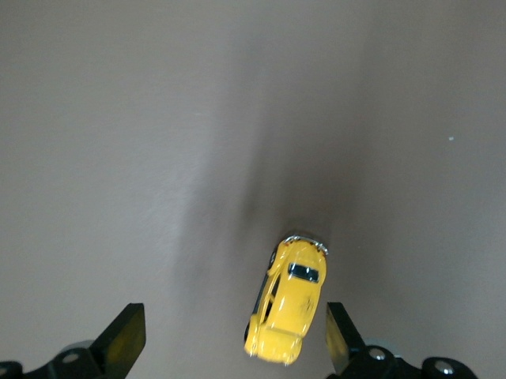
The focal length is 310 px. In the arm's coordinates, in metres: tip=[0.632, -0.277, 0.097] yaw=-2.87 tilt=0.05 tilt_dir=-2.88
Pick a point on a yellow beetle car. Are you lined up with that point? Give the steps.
Yellow beetle car: pixel (287, 304)
Where the gripper would land: (237, 256)
Offset right in the image ≈ 0.036 m
Offset up in the image ≈ -0.026 m
Image right, in the arm's axes = (cos(yaw), sin(yaw)) = (cos(-2.87), sin(-2.87)) = (-0.963, -0.268)
Image up, in the arm's axes = (-sin(yaw), cos(yaw)) = (0.268, -0.963)
Move = offset right · image right + offset up · image up = 0.036 · (-0.963, -0.268) + (-0.026) · (0.268, -0.963) = (-0.042, 0.015) m
New position = tip + move = (0.632, -0.277) + (-0.042, 0.015) = (0.590, -0.262) m
Length of the move = √((-0.042)² + 0.015²) = 0.045 m
Lined up (within 0.02 m)? 0.045 ≥ 0.02, so no
